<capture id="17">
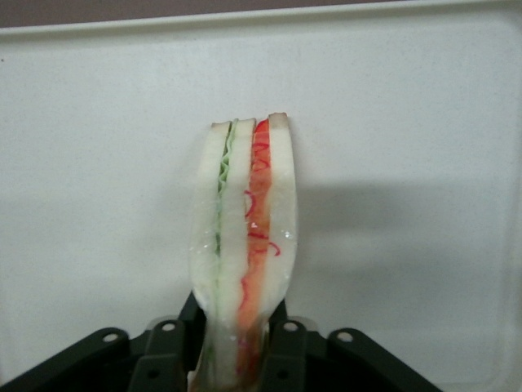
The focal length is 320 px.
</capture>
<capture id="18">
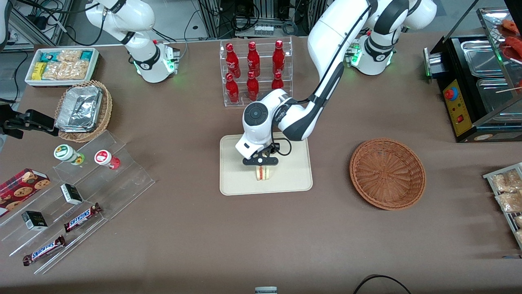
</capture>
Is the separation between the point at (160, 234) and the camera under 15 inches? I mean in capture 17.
yes
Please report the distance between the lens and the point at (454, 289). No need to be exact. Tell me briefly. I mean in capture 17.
8 inches or so.
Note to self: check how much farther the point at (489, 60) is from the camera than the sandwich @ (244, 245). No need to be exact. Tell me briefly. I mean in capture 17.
Something like 2 inches.
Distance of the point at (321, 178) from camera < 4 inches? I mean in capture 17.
no
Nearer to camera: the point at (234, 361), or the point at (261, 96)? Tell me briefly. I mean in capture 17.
The point at (234, 361).
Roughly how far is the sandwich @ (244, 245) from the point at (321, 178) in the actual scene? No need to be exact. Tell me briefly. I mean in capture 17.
3 inches
